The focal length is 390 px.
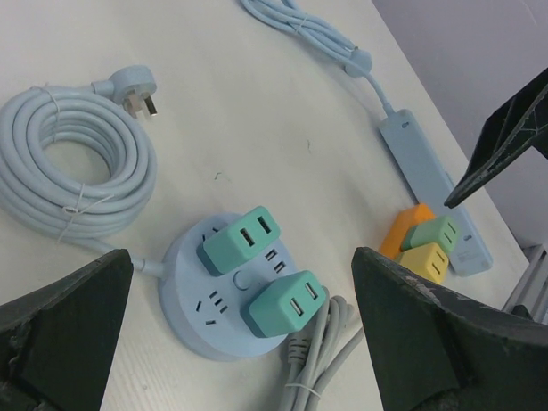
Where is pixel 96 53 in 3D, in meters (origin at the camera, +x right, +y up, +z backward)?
(-0.151, 0.129, -0.316)

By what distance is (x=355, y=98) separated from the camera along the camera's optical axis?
1.768 ft

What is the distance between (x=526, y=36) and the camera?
65.1 cm

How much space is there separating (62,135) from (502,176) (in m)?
0.743

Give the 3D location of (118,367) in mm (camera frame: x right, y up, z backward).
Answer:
(-100, -104, -238)

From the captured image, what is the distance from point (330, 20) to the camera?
1.915 feet

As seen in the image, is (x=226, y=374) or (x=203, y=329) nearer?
(x=203, y=329)

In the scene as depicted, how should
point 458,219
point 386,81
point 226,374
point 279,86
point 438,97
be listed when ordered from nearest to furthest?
point 226,374, point 279,86, point 458,219, point 386,81, point 438,97

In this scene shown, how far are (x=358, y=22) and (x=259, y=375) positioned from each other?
571 mm

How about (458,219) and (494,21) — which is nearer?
(458,219)

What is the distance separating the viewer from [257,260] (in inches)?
11.80

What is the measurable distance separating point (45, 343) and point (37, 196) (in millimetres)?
159

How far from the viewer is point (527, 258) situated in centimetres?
66.9

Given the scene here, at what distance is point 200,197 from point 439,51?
620mm

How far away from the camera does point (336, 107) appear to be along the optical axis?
503mm

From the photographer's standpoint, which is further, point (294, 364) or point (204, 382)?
point (294, 364)

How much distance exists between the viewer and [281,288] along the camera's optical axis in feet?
0.847

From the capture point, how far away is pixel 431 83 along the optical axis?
76.3 cm

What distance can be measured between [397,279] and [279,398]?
0.754 feet

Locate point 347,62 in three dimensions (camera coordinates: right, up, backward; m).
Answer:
(0.094, 0.185, -0.507)

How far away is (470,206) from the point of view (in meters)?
0.619

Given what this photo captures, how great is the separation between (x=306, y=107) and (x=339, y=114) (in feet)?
0.189

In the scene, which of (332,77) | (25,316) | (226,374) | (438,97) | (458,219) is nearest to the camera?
(25,316)
